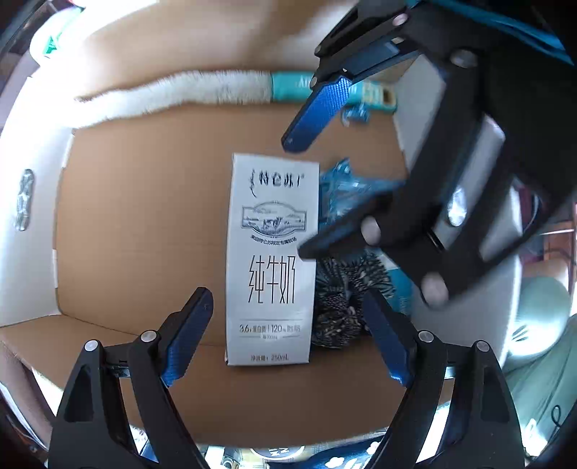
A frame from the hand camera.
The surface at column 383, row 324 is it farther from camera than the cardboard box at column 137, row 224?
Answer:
no
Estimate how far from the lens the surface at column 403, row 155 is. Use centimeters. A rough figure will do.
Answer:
23 centimeters
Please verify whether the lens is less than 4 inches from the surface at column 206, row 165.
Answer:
no
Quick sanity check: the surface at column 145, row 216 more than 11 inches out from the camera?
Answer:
no
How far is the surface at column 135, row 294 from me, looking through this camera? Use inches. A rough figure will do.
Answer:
8 inches
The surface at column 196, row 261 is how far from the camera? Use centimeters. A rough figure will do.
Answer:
20 centimeters
